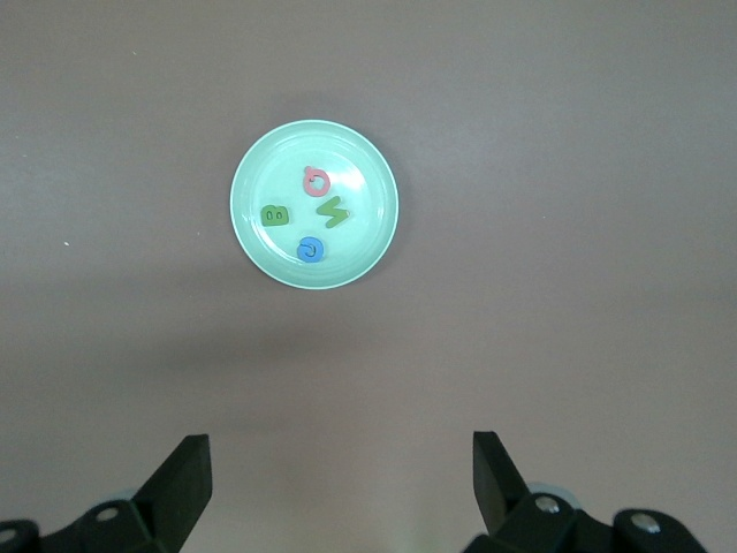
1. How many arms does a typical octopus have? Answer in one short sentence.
A typical octopus has eight arms.
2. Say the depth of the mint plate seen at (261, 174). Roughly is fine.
54 centimeters
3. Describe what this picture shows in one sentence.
A round plate holding four small colourful letter-shaped pieces sits on a plain greyish-brown surface, with two dark gripper fingers at the bottom of the view.
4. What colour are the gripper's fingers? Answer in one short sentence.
The gripper's fingers are black.
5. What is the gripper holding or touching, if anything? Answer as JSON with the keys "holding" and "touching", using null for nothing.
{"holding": null, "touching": null}
